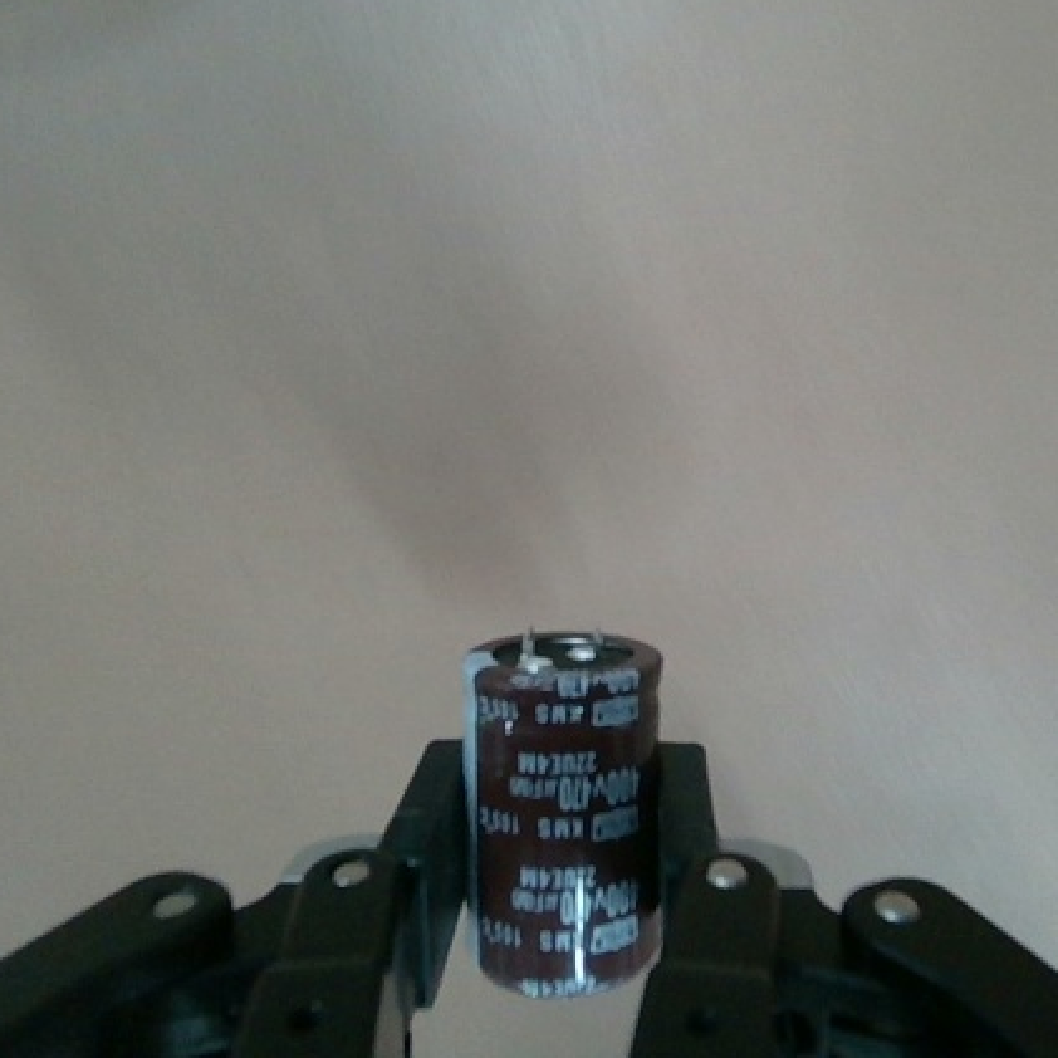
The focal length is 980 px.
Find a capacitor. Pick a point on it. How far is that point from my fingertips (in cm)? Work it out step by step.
Where the fingertips would meet: at (562, 833), depth ≈ 16.4 cm
Capacitor: at (559, 820), depth ≈ 13.1 cm
Forward = object depth − fingertip depth = 13.1 − 16.4 = -3.3 cm
Right of the fingertips ≈ 0.2 cm
Down from the fingertips ≈ -1.5 cm
Distance = √(forward² + right² + down²) = √((-3.3)² + 0.2² + (-1.5)²) = 3.6 cm
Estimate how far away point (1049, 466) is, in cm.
23.7
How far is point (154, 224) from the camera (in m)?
0.239
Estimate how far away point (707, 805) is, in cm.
14.1
